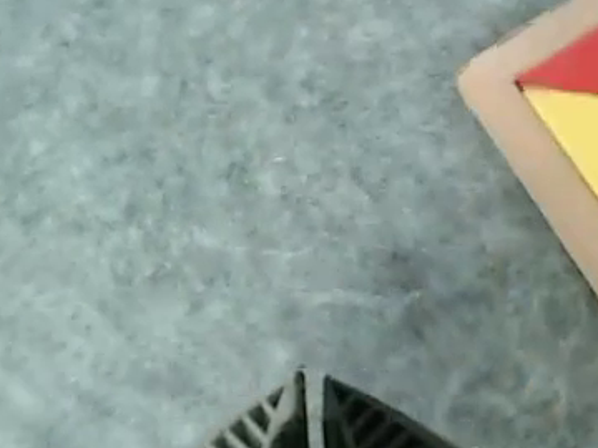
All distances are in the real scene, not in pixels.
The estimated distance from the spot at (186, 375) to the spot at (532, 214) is 4 in.
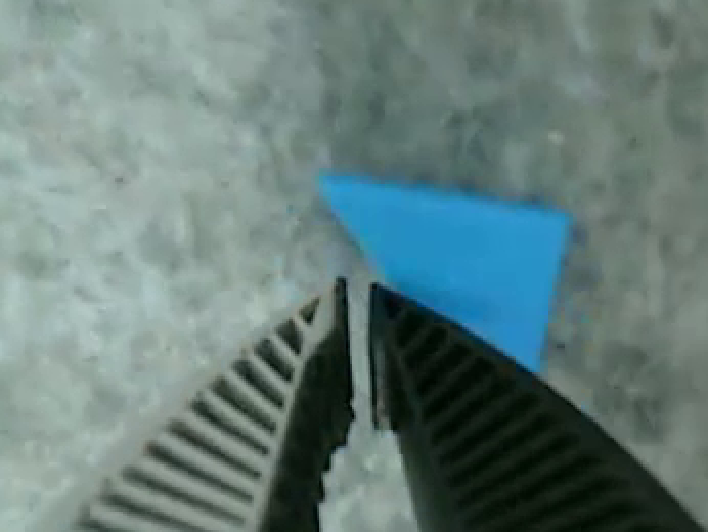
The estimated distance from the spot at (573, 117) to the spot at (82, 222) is 3 in.
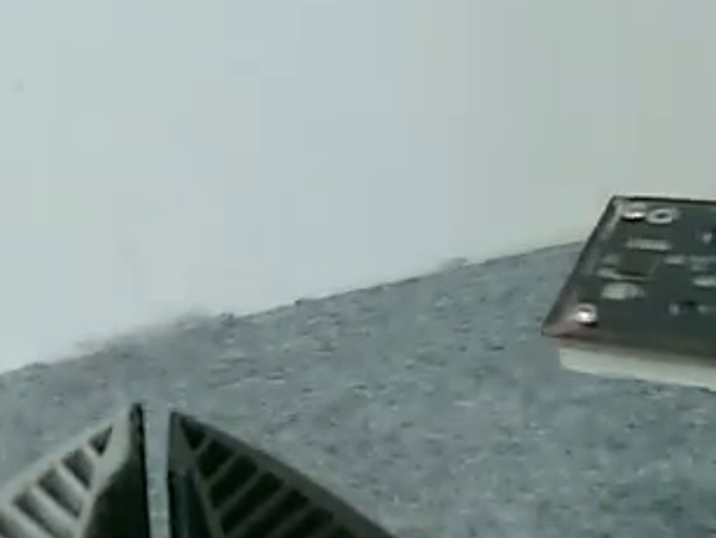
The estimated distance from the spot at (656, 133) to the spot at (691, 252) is 14 in.
